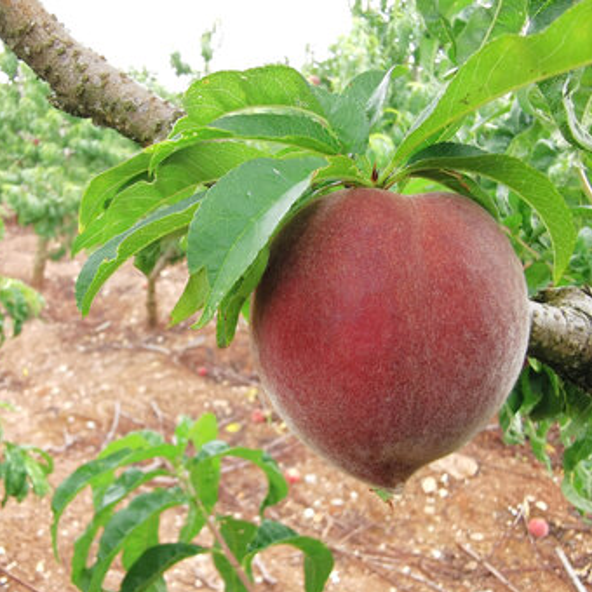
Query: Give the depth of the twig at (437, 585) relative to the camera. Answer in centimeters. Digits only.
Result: 87.6
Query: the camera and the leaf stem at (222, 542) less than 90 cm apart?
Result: Yes
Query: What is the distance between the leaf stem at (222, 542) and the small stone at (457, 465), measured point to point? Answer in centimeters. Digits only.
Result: 58.2
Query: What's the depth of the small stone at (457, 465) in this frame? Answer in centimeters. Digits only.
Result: 106.1
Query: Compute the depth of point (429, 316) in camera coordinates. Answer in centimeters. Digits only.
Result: 34.5
